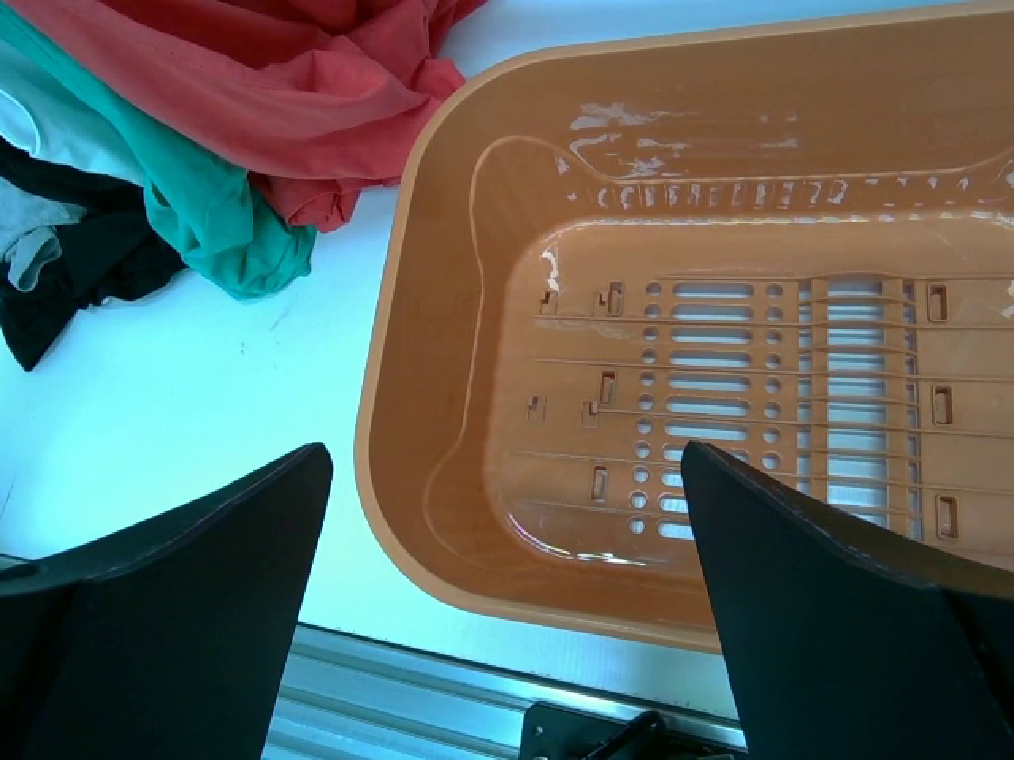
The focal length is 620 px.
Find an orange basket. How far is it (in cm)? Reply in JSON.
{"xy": [388, 398], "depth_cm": 29.5}
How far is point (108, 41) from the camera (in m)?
0.328
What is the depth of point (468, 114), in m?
0.326
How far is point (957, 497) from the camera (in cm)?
34.3
